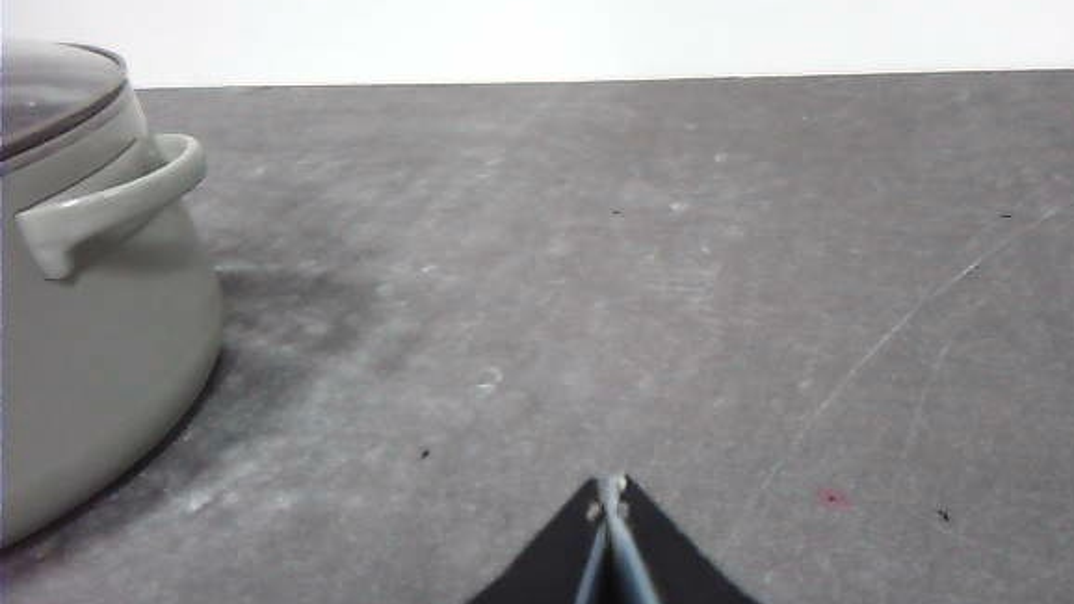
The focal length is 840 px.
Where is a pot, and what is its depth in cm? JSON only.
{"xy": [82, 322], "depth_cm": 28.9}
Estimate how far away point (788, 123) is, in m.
0.631
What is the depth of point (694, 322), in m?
0.408
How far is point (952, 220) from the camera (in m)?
0.475
